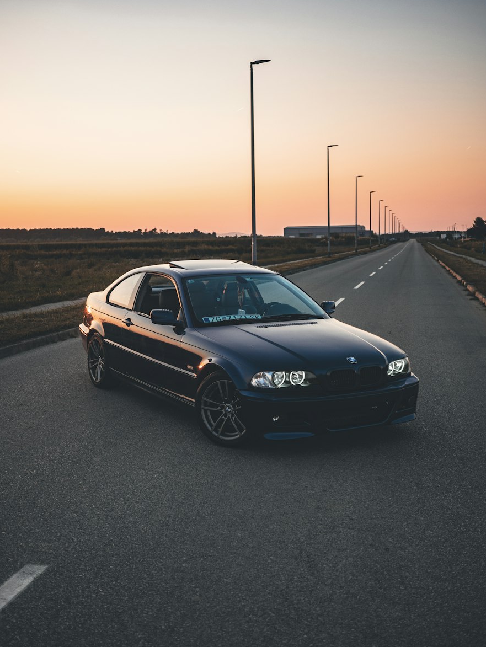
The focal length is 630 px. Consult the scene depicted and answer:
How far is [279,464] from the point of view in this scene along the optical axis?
4705 mm

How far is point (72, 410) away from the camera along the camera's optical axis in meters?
6.27

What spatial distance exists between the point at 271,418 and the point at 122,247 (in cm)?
7210

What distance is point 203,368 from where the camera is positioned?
17.2 ft

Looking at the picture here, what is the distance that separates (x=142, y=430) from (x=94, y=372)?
79.0 inches

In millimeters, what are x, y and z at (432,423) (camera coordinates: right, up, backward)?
(1709, -903, -5689)

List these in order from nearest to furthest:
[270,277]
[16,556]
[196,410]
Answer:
[16,556], [196,410], [270,277]

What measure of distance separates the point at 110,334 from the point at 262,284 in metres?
1.80

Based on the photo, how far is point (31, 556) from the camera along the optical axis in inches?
129

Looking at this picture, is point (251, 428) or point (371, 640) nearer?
point (371, 640)

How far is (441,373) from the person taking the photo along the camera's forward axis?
7840 millimetres

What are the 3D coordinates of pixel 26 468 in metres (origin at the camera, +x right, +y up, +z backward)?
(-1.59, -1.07, -4.63)

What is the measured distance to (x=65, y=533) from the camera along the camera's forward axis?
3545mm

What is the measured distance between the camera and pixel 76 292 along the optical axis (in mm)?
18578

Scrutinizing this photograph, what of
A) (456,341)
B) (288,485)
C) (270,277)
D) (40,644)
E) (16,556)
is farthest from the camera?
(456,341)

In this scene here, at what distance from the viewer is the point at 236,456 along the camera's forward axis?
192 inches

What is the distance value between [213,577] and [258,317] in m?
3.25

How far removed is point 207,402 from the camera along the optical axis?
522 centimetres

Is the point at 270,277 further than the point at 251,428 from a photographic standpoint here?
Yes

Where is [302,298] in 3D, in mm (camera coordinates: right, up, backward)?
(625, 262, -6669)

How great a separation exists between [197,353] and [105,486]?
4.93ft

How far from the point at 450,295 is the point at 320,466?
14.8m

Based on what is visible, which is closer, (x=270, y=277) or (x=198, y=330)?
(x=198, y=330)
